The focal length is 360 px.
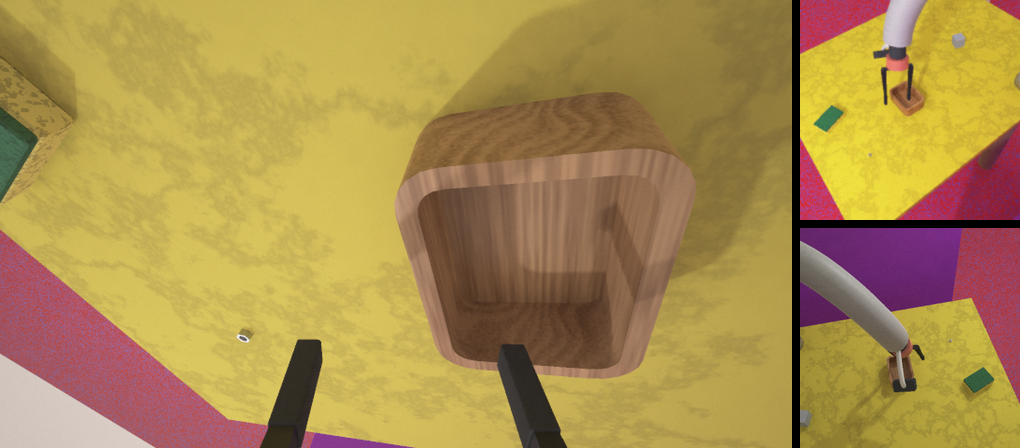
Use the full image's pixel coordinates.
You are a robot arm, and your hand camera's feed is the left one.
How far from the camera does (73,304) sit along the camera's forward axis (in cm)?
215.9

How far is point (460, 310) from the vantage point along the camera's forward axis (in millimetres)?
179

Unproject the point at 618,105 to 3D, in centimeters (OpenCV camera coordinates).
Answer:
(6.5, -3.5, 10.5)

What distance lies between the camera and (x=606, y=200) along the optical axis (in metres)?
0.134

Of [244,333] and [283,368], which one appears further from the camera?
[283,368]

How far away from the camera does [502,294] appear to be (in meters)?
0.180

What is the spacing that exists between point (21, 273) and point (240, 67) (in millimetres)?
2832

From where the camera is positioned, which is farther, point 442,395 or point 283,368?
point 283,368

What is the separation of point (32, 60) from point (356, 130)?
144 millimetres

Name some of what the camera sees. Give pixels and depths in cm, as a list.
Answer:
- nut (244,335): 26.8 cm
- tray (545,238): 15.1 cm

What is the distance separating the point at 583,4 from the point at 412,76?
53 mm

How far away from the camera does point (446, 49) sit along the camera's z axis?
11.5cm

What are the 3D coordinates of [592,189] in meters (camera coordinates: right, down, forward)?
(0.072, -0.013, 0.132)

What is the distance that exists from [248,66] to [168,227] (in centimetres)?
12.5

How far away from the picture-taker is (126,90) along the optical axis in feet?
0.500

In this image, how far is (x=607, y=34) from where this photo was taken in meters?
0.103

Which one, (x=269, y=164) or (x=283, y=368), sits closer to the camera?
(x=269, y=164)

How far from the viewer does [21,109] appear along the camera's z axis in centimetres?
15.3
